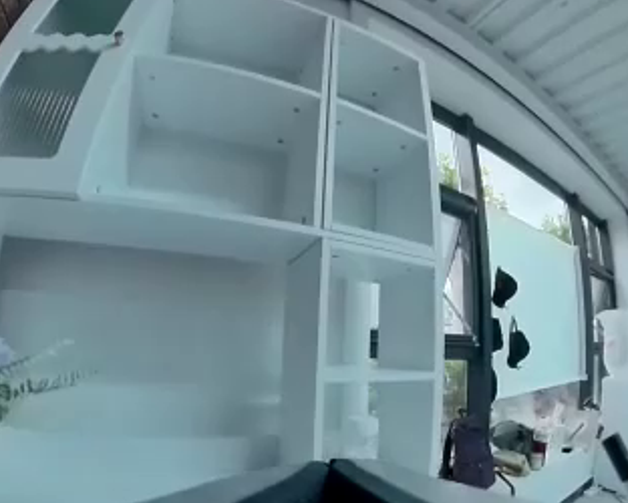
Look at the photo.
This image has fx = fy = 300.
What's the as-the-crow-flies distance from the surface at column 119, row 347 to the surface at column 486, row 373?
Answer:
around 1.62 m
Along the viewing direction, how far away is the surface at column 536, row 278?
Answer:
around 1.94 m
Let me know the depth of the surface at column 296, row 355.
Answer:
around 0.58 m
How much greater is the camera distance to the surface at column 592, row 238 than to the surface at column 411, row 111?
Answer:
around 1.90 m
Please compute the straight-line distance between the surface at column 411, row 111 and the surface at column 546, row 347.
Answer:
around 2.08 m
